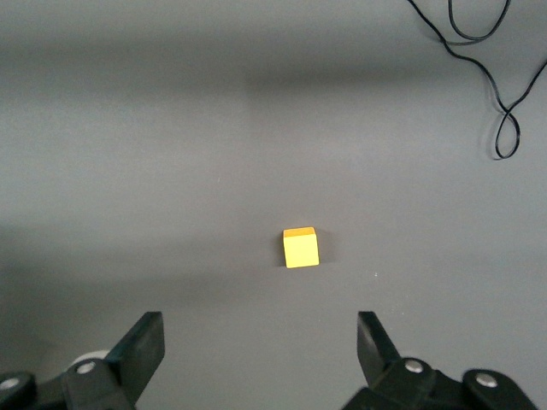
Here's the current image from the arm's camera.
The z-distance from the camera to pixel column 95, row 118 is 20.8 inches.
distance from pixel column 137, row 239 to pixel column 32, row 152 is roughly 8.6 inches
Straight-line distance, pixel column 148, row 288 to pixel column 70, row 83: 14.1 inches.
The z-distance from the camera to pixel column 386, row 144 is 20.8 inches.
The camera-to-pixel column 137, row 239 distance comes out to 22.0 inches.
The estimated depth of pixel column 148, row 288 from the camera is 22.6 inches.
